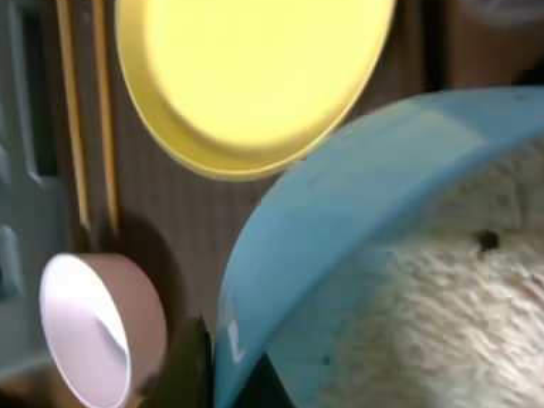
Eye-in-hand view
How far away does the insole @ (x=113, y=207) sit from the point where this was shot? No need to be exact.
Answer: No insole in view.
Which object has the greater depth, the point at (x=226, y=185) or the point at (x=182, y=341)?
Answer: The point at (x=226, y=185).
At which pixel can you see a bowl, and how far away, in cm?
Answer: (x=331, y=218), 8 cm
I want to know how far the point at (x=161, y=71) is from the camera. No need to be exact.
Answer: 29 cm.
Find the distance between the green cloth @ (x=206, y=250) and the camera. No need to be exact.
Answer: Not found.
